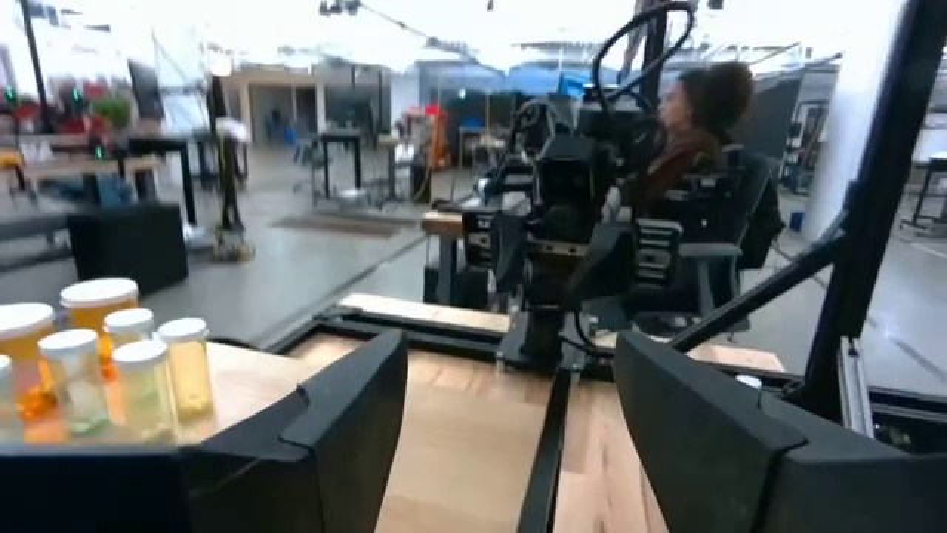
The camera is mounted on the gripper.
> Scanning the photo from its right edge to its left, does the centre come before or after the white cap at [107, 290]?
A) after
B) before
B
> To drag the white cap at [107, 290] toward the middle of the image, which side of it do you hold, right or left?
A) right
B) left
A
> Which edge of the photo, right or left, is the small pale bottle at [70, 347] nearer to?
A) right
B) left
B
